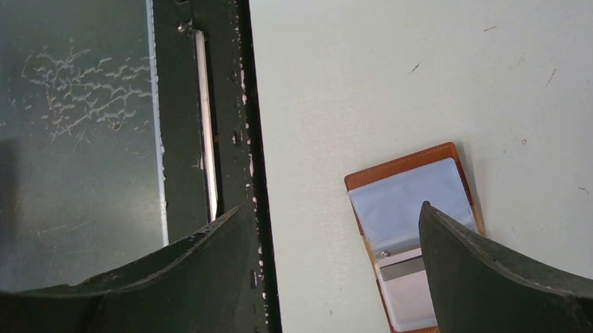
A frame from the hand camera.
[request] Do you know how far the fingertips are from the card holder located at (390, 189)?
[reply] I'd put it at 0.157 meters.
